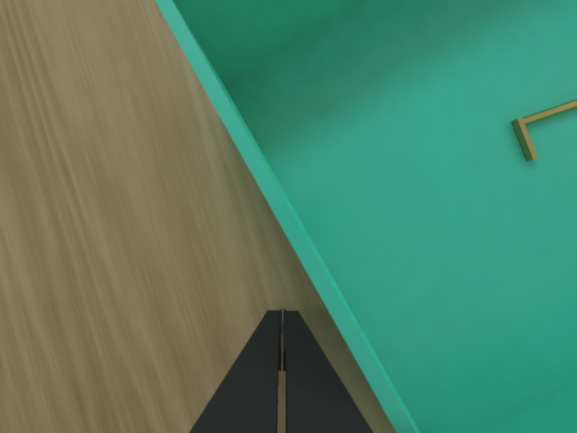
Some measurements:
Depth estimate for the surface at <429, 54>, please.
=> About 11.6 centimetres
What distance is there between the hex key near <534, 119> and the surface at <487, 14>?
=> About 5.2 centimetres
Please report the distance between the lens and the hex key near <534, 119>.
=> About 10.8 centimetres
Looking at this photo, what's the depth of the surface at <236, 171>?
=> About 12.4 centimetres
